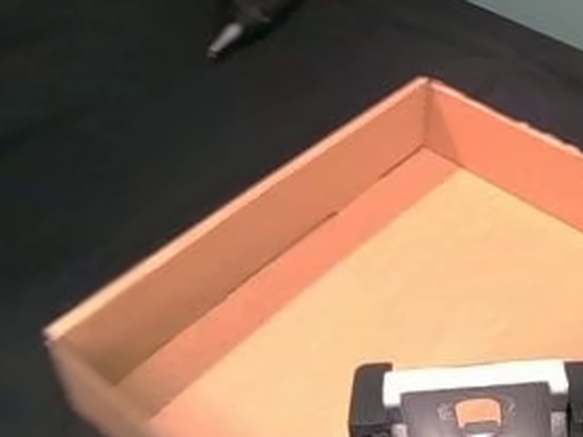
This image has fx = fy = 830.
**Estimate the distance from the camera to the surface at x=461, y=351.**
32.3 cm.

**What's the camera's distance to the surface at x=442, y=22?**
49.9 cm.

**Nearer to camera: the surface at x=83, y=140, or the surface at x=320, y=374?**
The surface at x=320, y=374.

**Report the depth value at the surface at x=102, y=387.**
28.1 cm.

